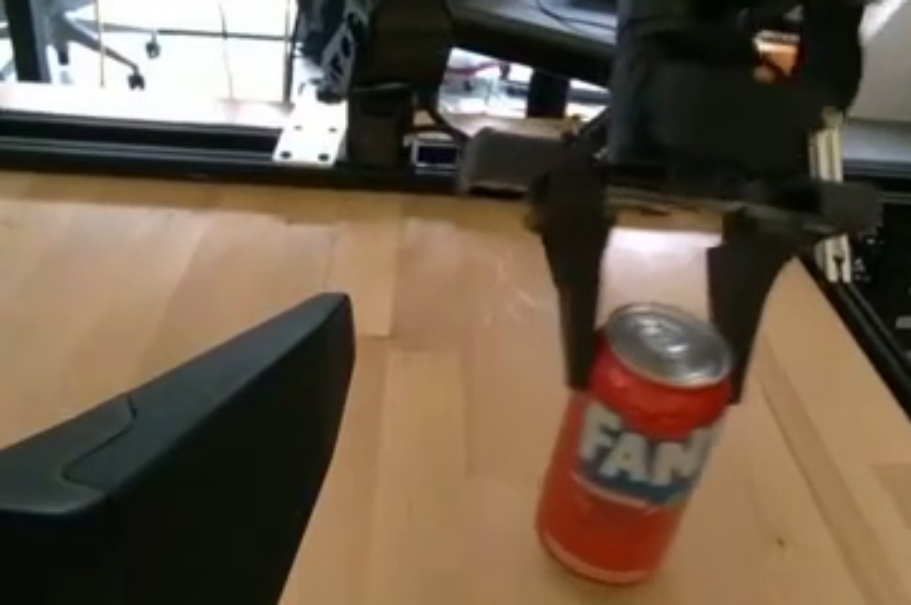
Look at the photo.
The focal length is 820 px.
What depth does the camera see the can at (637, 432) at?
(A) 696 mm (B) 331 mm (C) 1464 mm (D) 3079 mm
(B) 331 mm
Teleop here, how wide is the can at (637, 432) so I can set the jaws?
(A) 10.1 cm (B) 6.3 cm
(B) 6.3 cm
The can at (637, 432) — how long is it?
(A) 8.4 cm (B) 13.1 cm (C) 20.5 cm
(B) 13.1 cm
